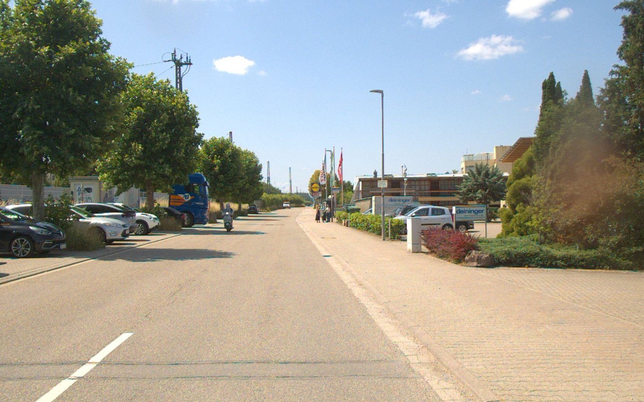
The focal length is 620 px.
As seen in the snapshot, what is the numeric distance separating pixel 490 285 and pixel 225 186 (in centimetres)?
6083

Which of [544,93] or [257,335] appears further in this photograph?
[544,93]

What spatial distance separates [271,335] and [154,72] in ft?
107

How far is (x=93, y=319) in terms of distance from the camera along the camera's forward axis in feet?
27.4

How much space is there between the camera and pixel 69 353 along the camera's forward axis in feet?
21.0

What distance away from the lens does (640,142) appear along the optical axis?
59.5 ft

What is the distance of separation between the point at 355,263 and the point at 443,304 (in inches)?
269

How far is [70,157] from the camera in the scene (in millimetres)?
19328

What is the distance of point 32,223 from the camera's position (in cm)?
1806

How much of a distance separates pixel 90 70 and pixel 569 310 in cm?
1584

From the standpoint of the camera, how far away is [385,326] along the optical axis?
26.0 ft

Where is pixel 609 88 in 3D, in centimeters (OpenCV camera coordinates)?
(883, -329, 1909)

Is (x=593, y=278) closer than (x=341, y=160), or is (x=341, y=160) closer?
(x=593, y=278)

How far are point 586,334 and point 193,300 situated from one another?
5898mm

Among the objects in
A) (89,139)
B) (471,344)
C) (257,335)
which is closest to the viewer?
(471,344)

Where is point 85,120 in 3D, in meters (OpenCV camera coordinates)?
(-7.84, -2.54, 20.57)

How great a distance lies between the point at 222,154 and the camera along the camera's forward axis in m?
71.5

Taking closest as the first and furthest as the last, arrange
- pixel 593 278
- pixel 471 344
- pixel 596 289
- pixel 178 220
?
pixel 471 344 < pixel 596 289 < pixel 593 278 < pixel 178 220

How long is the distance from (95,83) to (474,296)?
612 inches

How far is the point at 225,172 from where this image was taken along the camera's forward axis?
2809 inches

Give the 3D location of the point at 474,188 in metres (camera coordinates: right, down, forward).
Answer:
(12.00, -0.93, 48.99)

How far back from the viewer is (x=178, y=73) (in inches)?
2182

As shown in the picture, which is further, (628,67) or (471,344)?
(628,67)
